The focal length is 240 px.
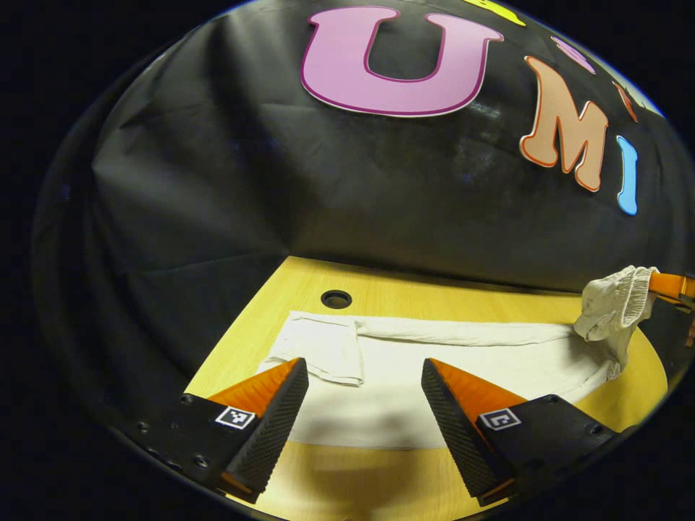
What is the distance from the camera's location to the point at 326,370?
223 mm

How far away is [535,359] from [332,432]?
0.919ft

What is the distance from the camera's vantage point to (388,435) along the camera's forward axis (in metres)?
0.154

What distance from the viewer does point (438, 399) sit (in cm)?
9.9

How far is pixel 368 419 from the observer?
175mm

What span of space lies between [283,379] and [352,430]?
0.122m

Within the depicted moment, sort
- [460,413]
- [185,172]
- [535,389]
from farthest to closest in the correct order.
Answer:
[185,172] > [535,389] > [460,413]

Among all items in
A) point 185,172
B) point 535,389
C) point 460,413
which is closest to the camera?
point 460,413

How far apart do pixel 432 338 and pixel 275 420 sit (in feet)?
0.781

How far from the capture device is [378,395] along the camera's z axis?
0.201 meters

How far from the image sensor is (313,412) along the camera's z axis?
18.1 cm

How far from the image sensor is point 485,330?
271 mm

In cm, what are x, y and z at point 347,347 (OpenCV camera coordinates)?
(-0.1, 11.6, 25.3)

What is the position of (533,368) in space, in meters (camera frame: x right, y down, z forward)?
(0.240, 0.162, 0.197)

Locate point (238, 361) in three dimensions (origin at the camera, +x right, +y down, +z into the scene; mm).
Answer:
(-124, 125, 215)

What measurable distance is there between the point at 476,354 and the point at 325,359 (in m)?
0.190

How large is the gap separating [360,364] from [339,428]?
0.287ft

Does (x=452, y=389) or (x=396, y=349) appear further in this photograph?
(x=396, y=349)

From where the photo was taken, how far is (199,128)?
23.4cm

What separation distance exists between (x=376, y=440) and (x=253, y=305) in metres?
0.253

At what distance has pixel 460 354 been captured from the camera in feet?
0.796

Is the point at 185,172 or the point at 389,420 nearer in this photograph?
the point at 389,420

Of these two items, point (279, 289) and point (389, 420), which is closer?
point (389, 420)
